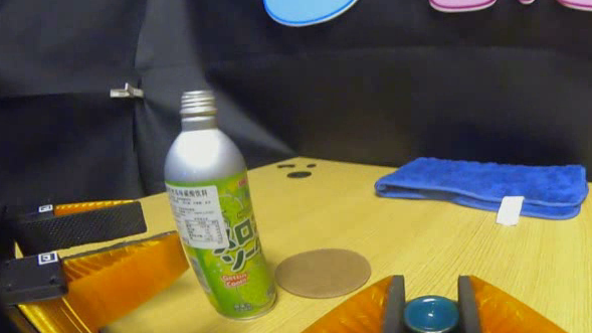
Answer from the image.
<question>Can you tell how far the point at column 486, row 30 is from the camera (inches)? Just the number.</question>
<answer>17.1</answer>
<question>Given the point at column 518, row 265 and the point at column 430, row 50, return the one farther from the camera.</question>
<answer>point at column 430, row 50</answer>
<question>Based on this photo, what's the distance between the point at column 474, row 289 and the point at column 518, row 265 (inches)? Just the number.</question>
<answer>8.5</answer>
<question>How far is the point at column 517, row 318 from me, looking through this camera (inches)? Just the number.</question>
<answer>3.3</answer>
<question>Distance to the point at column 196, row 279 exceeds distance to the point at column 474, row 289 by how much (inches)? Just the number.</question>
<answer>8.8</answer>
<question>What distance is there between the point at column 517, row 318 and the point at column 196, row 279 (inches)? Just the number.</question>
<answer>12.9</answer>
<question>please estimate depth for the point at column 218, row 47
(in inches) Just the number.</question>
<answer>37.0</answer>
